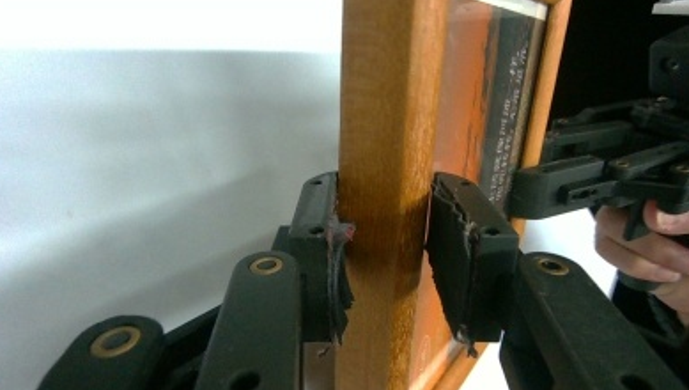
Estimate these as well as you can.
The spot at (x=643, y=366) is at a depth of 5 cm.
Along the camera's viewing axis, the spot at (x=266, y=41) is 21 cm out.
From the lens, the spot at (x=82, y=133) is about 13 cm away.
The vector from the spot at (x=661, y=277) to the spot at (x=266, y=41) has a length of 26 cm.
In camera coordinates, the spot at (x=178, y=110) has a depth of 16 cm.
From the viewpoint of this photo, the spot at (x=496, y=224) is 8 cm away.
